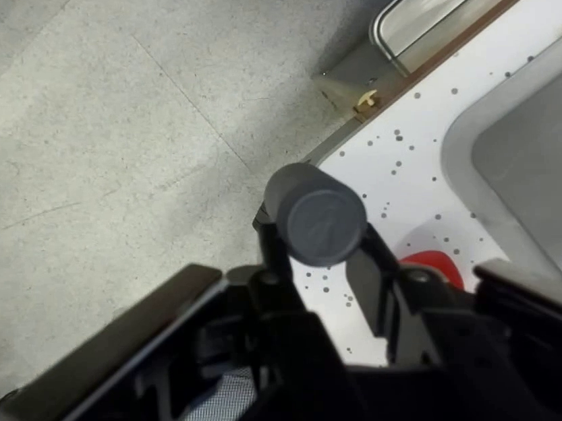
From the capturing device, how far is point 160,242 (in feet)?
2.833

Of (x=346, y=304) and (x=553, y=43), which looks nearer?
(x=553, y=43)

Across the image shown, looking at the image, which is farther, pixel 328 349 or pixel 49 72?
pixel 49 72

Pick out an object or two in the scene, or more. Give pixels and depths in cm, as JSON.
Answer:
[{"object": "grey rectangular sink", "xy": [458, 153], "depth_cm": 26.0}, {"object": "dark grey cylindrical block", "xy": [323, 225], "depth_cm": 14.2}]

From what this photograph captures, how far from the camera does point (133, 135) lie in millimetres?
815

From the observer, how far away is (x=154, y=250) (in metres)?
0.868

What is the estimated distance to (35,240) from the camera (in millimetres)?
873

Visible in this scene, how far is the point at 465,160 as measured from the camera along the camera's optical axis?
26.1 centimetres

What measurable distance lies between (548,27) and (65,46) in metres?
0.741

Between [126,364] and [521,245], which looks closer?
[126,364]

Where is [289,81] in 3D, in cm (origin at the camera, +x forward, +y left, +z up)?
(78.3, -1.2, 20.5)

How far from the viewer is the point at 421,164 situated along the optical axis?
26.5cm

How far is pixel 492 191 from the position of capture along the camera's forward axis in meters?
0.264

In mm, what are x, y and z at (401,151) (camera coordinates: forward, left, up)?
(264, -62, 31)

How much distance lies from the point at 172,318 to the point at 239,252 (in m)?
0.758

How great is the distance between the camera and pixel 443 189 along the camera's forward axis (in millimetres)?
269

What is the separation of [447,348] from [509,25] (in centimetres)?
20.1

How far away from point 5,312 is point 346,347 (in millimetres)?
846
